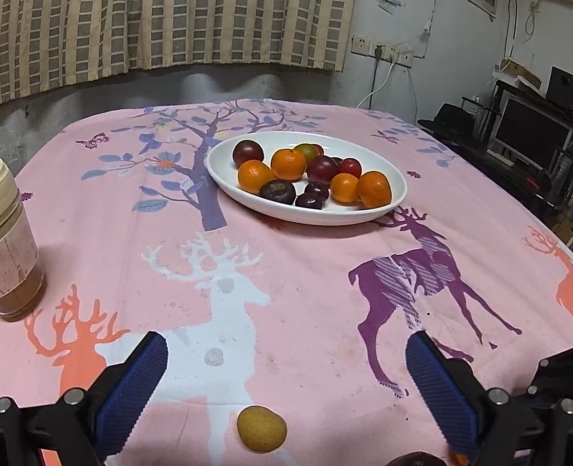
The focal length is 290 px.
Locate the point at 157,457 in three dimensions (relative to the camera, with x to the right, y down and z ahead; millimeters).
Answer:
(-71, 121, 115)

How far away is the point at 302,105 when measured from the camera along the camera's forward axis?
0.724 m

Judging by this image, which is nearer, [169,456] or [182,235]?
[169,456]

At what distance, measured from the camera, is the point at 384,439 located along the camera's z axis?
0.452 feet

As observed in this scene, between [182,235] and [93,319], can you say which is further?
[182,235]

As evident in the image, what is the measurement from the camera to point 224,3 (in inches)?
29.61

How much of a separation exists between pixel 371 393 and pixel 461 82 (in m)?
1.668

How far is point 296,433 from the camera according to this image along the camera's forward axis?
14.0cm

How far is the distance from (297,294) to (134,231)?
17.2cm

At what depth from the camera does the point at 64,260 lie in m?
0.219

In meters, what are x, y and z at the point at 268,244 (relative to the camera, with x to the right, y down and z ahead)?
(-0.017, 0.011, 0.270)

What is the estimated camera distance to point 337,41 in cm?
91.6

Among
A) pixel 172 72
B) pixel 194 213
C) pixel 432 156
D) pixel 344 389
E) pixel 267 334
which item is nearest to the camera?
pixel 344 389

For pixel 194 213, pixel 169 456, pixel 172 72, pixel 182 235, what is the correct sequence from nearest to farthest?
pixel 169 456 < pixel 182 235 < pixel 194 213 < pixel 172 72

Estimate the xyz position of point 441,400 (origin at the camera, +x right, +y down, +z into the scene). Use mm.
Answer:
(50, 53, 73)

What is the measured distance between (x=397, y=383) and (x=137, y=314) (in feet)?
0.633

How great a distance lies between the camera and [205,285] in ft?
0.739

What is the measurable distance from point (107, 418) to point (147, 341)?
39 mm

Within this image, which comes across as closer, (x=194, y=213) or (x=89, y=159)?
(x=194, y=213)

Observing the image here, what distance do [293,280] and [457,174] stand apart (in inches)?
16.97

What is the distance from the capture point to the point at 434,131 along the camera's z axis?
46.78 inches

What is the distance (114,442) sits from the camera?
57 mm

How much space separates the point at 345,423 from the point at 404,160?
0.482 meters
